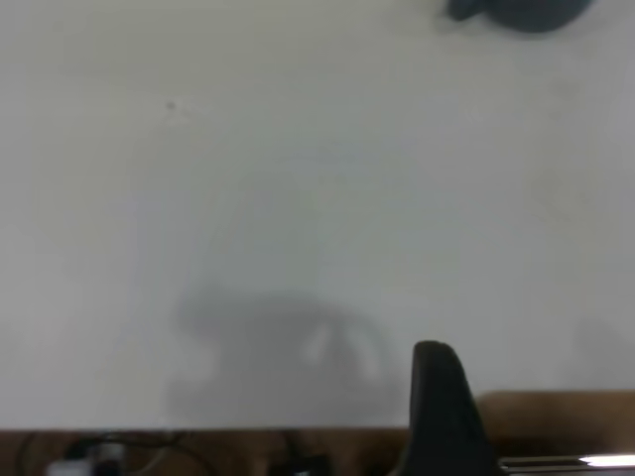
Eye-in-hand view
Question: If I'm looking through this camera, how far away is the spot at pixel (467, 437)? [centimeters] Reply in plain English.
Answer: Looks like 8.9 cm.

Question: depth of the spot at pixel (61, 226)
[centimeters] Reply in plain English.
Answer: I'd say 45.9 cm.

Question: Please tell me the depth of the spot at pixel (295, 132) as seen from the camera. [centimeters] Reply in plain English.
Answer: Looks like 46.6 cm.

Question: In this picture, how far from the camera is the spot at pixel (397, 450)? [centimeters] Reply in plain English.
Answer: Depth: 44.9 cm.

Question: In this image, is the spot at pixel (402, 78) over 26 cm away from the camera?
Answer: Yes.

Question: Could you tell me how far apart the spot at pixel (402, 78) and the spot at pixel (295, 132) really are? [centimeters] Reply in plain English.
Answer: roughly 9.3 cm

Question: From where this photo was taken, how far away is the spot at pixel (493, 400)? [centimeters] Reply in plain English.
Answer: Roughly 45.0 cm from the viewpoint.

Question: Please report the distance between the lens and the spot at pixel (388, 169). [centimeters] Reply in plain English.
Answer: 46.3 cm.

